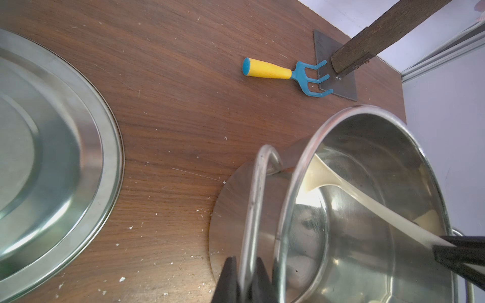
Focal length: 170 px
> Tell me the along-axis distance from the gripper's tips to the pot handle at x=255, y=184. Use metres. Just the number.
0.014
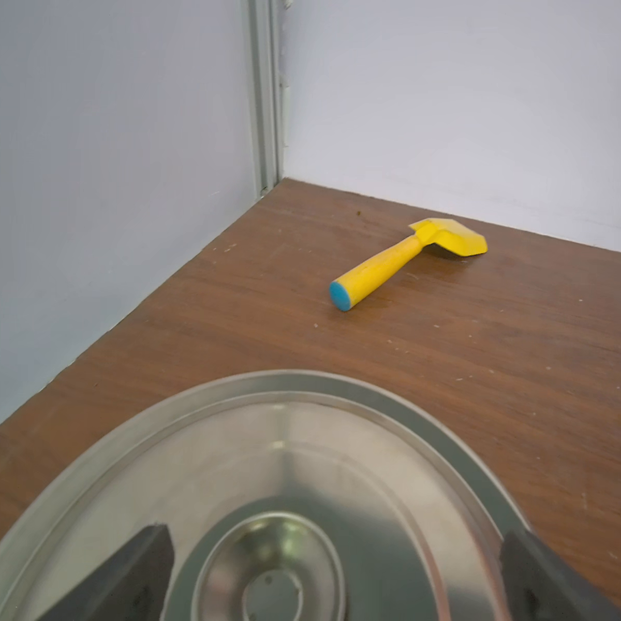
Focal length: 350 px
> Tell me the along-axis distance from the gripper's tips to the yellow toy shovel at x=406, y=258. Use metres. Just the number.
0.297
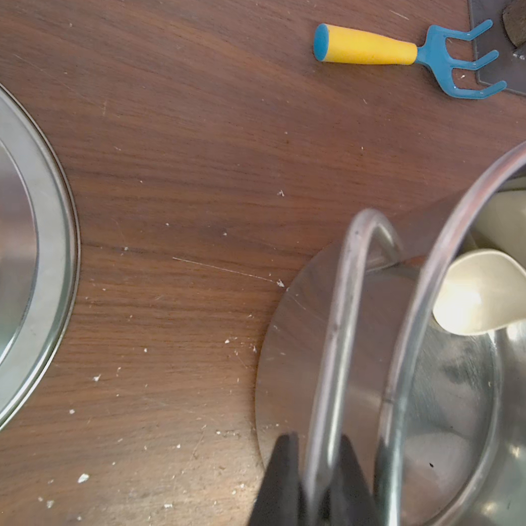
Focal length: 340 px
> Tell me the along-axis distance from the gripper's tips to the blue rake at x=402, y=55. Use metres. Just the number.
0.306
